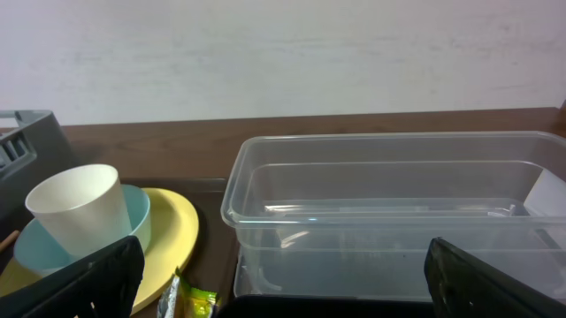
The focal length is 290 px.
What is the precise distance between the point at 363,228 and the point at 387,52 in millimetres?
435

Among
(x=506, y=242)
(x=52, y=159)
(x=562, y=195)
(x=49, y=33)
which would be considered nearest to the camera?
(x=506, y=242)

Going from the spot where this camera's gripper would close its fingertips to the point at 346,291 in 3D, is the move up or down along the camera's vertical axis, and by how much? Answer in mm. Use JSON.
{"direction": "down", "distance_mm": 82}

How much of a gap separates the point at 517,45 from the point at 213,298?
2.127 feet

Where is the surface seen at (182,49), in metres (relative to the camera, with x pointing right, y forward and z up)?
(-0.188, 0.549, 0.208)

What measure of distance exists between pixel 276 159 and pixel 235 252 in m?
0.108

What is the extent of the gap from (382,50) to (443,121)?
0.181 metres

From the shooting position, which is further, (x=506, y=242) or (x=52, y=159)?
(x=52, y=159)

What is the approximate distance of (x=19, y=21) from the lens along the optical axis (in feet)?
1.759

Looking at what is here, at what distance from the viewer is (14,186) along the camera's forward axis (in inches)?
14.46

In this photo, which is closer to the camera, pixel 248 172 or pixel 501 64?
pixel 248 172

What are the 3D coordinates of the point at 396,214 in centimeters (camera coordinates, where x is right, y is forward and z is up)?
(13.8, 33.9, -6.7)

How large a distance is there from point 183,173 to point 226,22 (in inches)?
11.29

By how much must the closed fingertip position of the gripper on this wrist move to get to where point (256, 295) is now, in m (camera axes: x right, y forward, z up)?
(-0.018, 0.124, -0.071)

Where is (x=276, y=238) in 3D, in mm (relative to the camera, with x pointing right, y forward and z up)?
(-3, 219, -61)

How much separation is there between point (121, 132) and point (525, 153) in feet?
2.165

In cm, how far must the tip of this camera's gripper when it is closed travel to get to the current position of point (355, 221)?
12.1

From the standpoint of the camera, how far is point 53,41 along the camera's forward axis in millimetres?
550

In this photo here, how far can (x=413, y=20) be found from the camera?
1.656 ft

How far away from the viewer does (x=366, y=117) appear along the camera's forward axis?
0.587m

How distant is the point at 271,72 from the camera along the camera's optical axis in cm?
56.3

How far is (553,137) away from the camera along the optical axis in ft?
0.917

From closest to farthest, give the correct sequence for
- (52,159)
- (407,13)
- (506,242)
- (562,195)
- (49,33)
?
(506,242)
(562,195)
(52,159)
(407,13)
(49,33)

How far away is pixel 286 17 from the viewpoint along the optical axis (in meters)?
0.512

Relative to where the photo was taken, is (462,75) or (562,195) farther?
(462,75)

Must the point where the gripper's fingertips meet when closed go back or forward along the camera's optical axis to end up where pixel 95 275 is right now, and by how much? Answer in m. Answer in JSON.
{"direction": "back", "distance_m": 0.025}

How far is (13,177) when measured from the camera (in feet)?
1.201
